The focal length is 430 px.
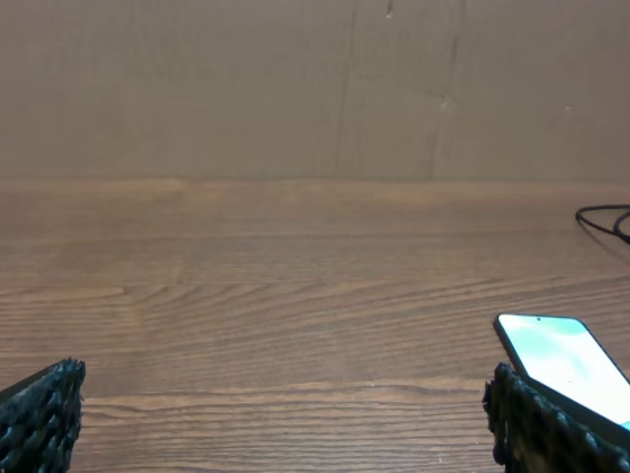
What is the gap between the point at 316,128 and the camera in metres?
0.591

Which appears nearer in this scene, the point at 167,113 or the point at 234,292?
the point at 234,292

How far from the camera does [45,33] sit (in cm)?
47.8

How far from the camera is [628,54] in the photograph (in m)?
0.618

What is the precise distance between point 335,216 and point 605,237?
33.4 centimetres

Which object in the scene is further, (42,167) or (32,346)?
(42,167)

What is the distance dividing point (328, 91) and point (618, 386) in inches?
17.39

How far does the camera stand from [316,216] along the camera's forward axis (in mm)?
525

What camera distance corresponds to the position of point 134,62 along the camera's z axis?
0.510m

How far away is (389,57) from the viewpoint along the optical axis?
0.562m

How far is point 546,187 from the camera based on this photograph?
2.190 feet

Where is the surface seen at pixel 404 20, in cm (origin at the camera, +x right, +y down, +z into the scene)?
(11.3, -27.3, 54.4)

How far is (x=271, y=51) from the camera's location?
53.3cm

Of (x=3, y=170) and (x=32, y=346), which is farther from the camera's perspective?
(x=3, y=170)

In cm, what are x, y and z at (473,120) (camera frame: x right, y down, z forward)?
(22.6, -16.7, 62.5)

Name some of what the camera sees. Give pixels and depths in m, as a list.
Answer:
- cardboard wall (292, 78): 0.553 m

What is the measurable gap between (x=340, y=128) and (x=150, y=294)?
0.352 m

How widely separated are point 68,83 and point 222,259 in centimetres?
30.9
